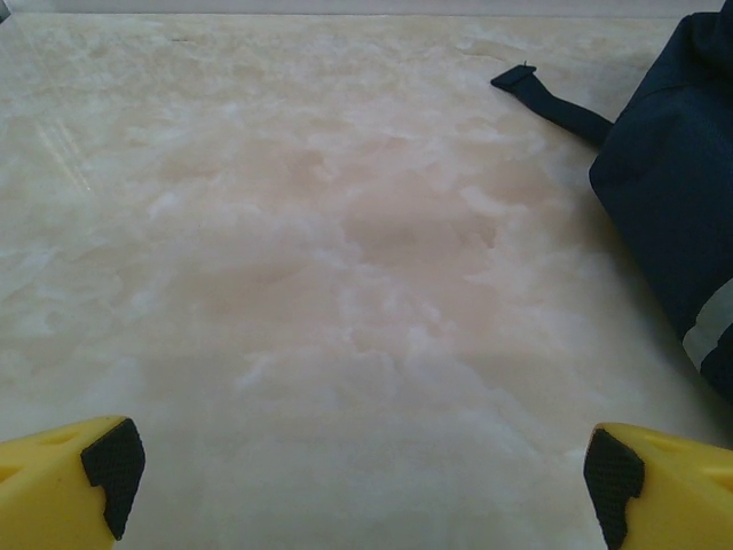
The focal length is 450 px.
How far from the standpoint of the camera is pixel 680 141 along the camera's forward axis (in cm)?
16.0

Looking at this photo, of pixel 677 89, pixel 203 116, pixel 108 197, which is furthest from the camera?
pixel 203 116

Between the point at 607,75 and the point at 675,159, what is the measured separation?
0.177 m

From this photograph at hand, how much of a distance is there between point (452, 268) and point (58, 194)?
0.197 meters

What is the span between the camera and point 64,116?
0.869ft

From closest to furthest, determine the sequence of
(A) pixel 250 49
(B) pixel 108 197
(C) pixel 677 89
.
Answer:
(C) pixel 677 89, (B) pixel 108 197, (A) pixel 250 49

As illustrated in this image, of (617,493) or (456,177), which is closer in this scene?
(617,493)

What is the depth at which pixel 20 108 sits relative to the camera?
0.270 metres

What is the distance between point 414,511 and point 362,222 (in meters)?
0.125

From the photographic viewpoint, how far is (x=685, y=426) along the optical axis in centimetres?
15.4

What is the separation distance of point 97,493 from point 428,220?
0.170m

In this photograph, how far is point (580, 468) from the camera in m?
0.146

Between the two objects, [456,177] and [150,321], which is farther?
[456,177]

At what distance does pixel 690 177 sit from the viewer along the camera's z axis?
15.4 centimetres

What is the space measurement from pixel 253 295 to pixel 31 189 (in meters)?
0.138

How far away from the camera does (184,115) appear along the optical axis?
0.873 feet

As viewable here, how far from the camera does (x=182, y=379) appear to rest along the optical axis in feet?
0.536

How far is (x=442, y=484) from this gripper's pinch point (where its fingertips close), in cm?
6.3

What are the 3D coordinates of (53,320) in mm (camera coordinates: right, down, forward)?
(-122, 17, 178)

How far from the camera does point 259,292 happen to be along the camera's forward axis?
0.615ft

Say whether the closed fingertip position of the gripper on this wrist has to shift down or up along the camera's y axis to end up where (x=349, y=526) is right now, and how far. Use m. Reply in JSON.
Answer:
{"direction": "down", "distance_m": 0.040}

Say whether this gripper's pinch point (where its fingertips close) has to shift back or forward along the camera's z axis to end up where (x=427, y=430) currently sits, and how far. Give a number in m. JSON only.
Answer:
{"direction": "forward", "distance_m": 0.059}

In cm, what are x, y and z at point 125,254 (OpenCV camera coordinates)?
(-10.4, -1.1, 19.9)

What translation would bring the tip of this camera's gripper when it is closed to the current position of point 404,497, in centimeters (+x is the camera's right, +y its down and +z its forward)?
(1.4, 3.4, 4.6)

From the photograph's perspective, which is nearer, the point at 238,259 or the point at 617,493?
the point at 617,493

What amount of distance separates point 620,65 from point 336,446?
31.9cm

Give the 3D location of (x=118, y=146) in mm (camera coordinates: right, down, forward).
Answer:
(-133, -74, 248)
